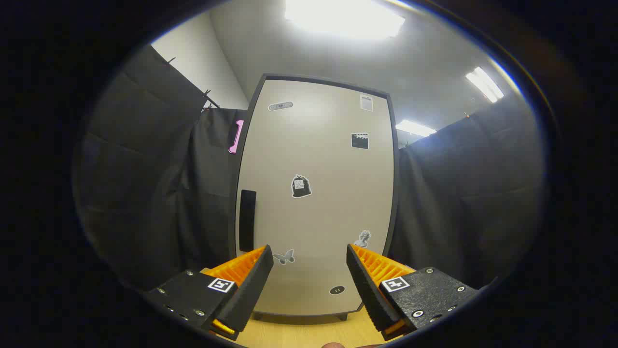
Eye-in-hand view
distance camera to the cabinet at (316, 193): 31.7 cm
camera-to-surface at (413, 130) distance: 241.6 cm
the surface at (254, 281) camera depth: 9.0 cm
lens-to-surface at (335, 257) distance: 30.5 cm
distance camera to the surface at (271, 131): 32.0 cm
spatial distance the cabinet at (316, 193) to the surface at (413, 130): 301.3 cm
